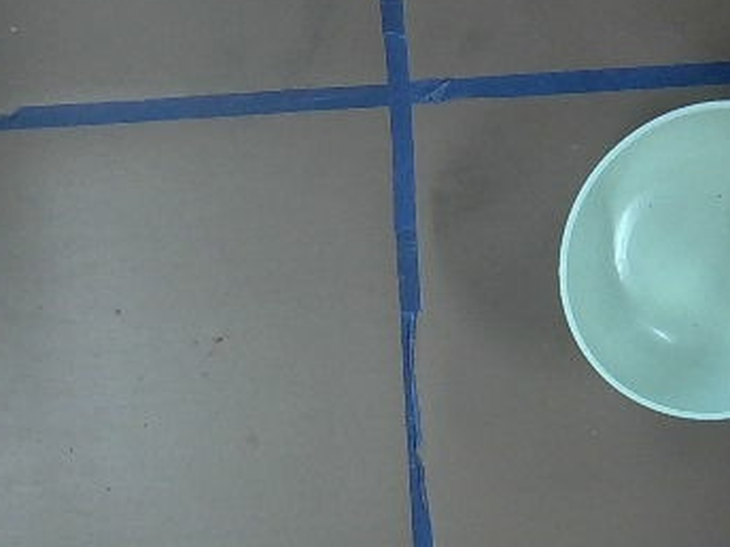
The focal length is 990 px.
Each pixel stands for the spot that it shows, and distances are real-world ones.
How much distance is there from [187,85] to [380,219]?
106 mm

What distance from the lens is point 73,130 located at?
46.8 centimetres

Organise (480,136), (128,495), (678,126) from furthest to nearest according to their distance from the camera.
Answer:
(128,495) > (480,136) > (678,126)

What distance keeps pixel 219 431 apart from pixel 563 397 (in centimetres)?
17.0

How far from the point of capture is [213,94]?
1.517 ft

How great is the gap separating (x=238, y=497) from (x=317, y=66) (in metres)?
0.213

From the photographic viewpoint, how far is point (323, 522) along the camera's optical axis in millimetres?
494

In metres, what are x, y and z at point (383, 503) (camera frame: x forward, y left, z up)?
(0.491, -0.009, -0.116)

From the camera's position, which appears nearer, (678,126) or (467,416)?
(678,126)

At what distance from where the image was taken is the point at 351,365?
1.574 feet

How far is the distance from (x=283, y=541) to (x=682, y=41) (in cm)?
30.8

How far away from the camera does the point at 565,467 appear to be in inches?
19.01

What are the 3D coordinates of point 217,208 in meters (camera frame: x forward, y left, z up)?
(0.470, 0.069, 0.030)

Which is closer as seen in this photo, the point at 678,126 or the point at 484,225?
the point at 678,126

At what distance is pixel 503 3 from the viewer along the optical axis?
449 mm

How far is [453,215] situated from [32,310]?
206mm

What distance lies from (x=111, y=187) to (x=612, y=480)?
0.281 m

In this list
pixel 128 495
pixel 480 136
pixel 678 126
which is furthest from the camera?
pixel 128 495

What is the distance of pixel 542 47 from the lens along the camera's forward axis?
1.481ft

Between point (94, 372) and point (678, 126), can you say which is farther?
point (94, 372)

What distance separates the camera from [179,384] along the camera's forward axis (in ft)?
1.592

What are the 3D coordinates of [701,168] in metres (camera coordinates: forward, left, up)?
(0.445, -0.153, 0.048)

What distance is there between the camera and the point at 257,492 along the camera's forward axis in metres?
0.493
